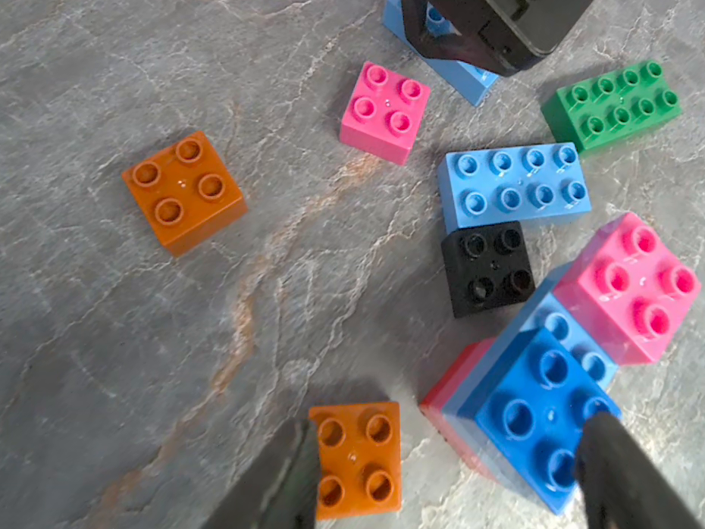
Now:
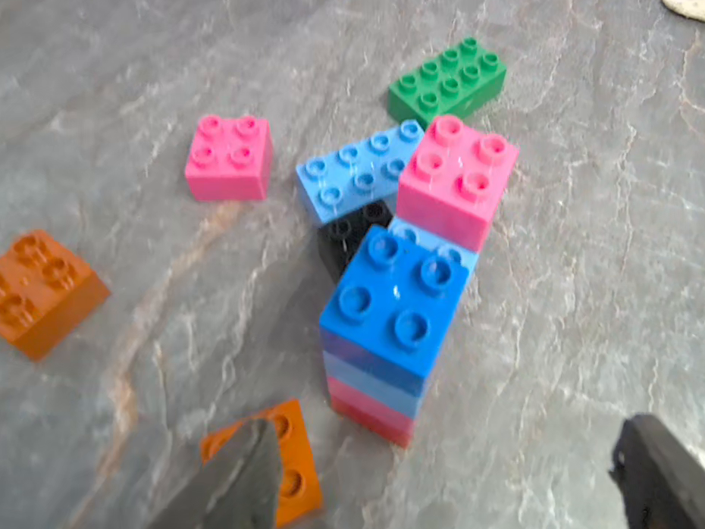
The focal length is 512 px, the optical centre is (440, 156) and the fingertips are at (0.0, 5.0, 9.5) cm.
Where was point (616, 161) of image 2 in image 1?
out of view
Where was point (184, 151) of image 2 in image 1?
[341, 85]
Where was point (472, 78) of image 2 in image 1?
[644, 114]
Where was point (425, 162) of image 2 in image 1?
[610, 272]
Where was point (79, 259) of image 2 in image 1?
[229, 172]
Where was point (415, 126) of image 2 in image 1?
[572, 153]
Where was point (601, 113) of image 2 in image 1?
out of view
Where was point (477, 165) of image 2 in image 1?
[658, 294]
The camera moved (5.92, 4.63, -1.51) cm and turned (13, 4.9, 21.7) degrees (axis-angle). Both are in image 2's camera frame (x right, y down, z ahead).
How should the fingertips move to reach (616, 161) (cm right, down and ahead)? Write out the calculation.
In image 1: out of view, so can't triangulate
Depth by eye ≈ 28.5 cm
Right of the camera = (x − centre x) × depth ÷ focal length = (616 − 440) × 28.5 ÷ 512 = 9.8 cm
Down from the camera = (y − centre y) × depth ÷ focal length = (161 − 156) × 28.5 ÷ 512 = 0.3 cm
From the fingertips = (right, down, depth) − fingertips = (9.8, 0.3, 28.5) − (0.0, 5.0, 9.5) = (9.8, -4.7, 19.0) cm
Between the fingers? no
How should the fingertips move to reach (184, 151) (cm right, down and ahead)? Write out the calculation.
In image 1: (341, 85)
Lens distortion: small
With the camera's turn undone = (341, 85) rotated by (-13, -4.9, -21.7) degrees = (297, 250)
Shift in x = 297 − 184 = 113 px
Pixels from centre = 297 − 440 = -143 px
Depth = (focal length × move right − pixels from centre × move ahead) ÷ shift = (512 × 5.92 − (-143) × (-1.51)) ÷ 113 = (3031.04 − 215.93) ÷ 113 = 2815.11 ÷ 113 = 24.9 cm
Right of the camera = (x − centre x) × depth ÷ focal length = (184 − 440) × 24.9 ÷ 512 = -12.4 cm
Down from the camera = (y − centre y) × depth ÷ focal length = (151 − 156) × 24.9 ÷ 512 = -0.2 cm
From the fingertips = (right, down, depth) − fingertips = (-12.4, -0.2, 24.9) − (0.0, 5.0, 9.5) = (-12.4, -5.2, 15.4) cm
Between the fingers? no
